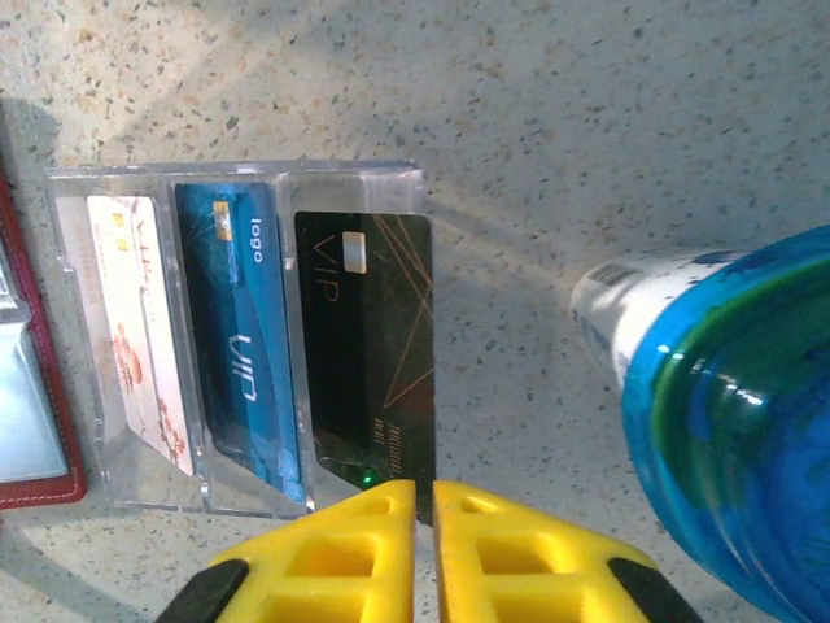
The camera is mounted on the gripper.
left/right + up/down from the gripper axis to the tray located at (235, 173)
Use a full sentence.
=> It's 5.1 centimetres to the left and 4.7 centimetres up in the gripper's frame.
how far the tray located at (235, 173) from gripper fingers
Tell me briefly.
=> roughly 9.9 centimetres
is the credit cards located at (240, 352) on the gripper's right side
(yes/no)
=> No
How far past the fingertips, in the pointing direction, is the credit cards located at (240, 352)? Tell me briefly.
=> Roughly 6.2 centimetres ahead of the tips.
